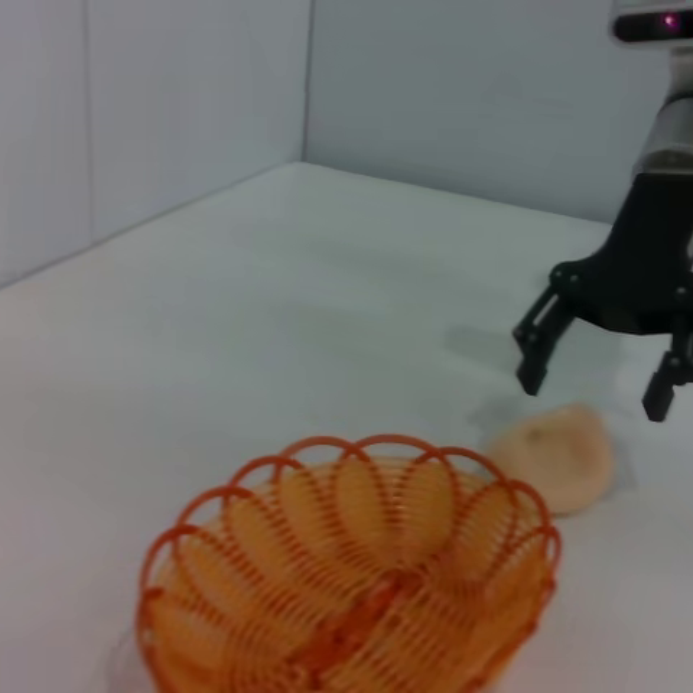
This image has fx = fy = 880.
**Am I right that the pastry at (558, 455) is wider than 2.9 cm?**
yes

